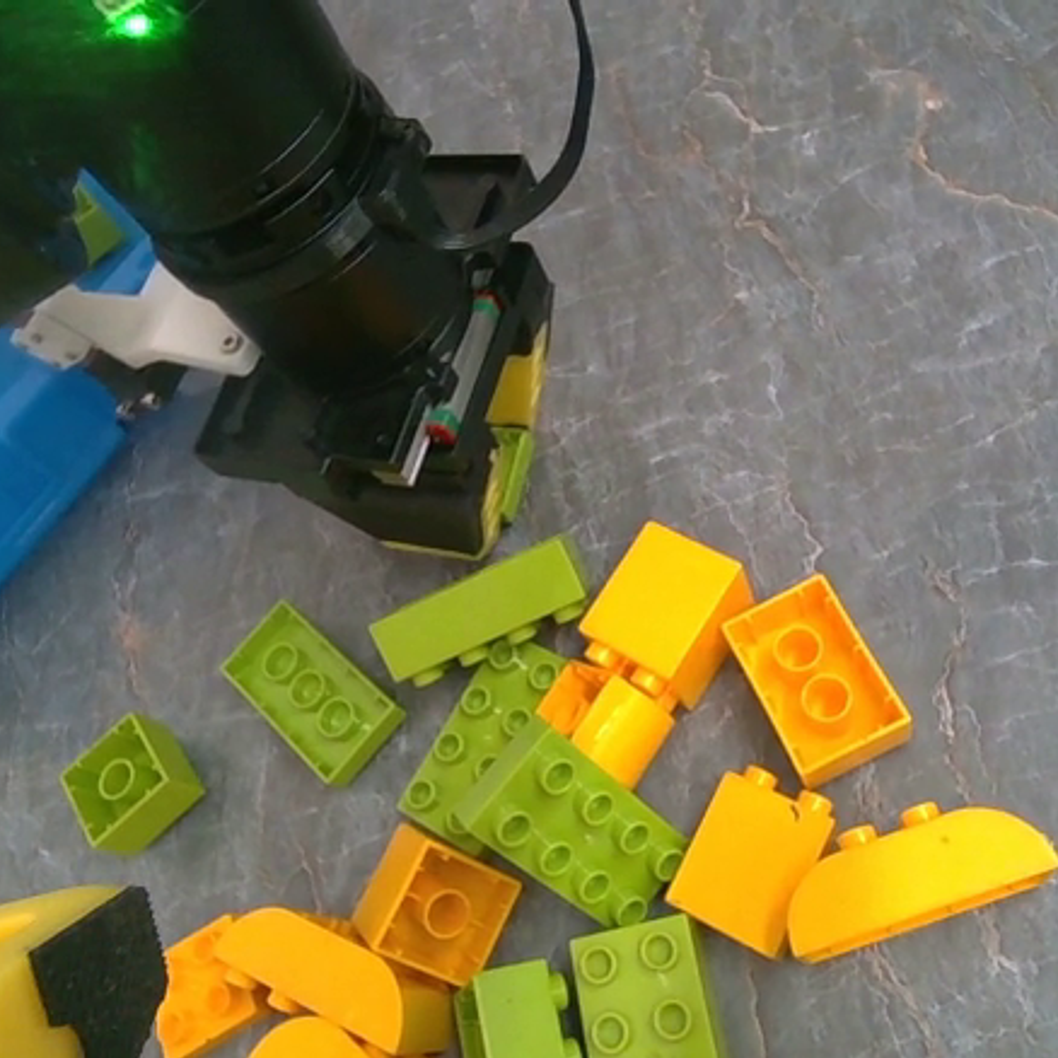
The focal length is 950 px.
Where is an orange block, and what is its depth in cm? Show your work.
Pixel: (433, 911)
Opposite edges: (373, 879), (497, 941)
Apparent size = √((497 - 373)² + (941 - 879)²) = 139 px
Actual size ≈ 3.8 cm
Depth = focal length · actual size / apparent size = 950 · 3.8 / 139 = 26.0 cm
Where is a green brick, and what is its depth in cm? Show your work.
Pixel: (315, 699)
Opposite edges: (276, 729), (346, 659)
Apparent size = √((346 - 276)² + (729 - 659)²) = 99 px
Actual size ≈ 3.2 cm
Depth = focal length · actual size / apparent size = 950 · 3.2 / 99 = 30.7 cm
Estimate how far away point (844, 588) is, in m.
0.284
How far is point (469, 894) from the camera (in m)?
0.261
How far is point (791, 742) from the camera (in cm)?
25.0
